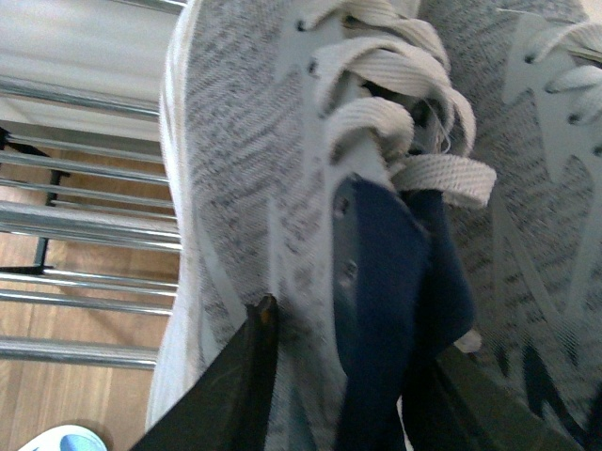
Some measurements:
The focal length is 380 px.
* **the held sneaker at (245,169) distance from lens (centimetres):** 11
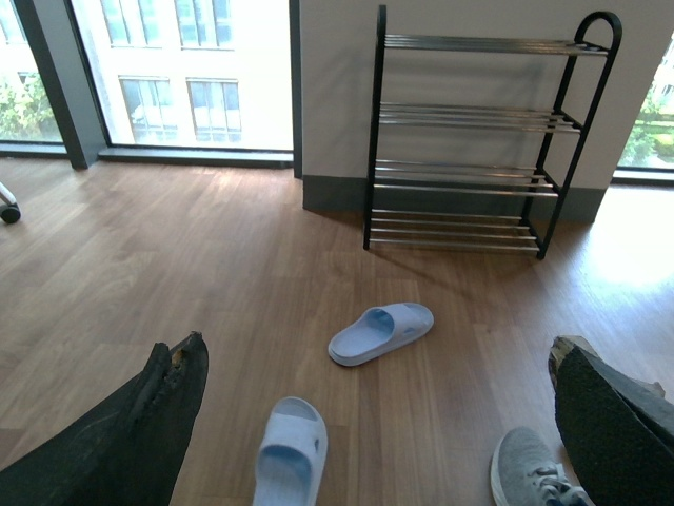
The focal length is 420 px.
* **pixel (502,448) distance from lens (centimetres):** 64
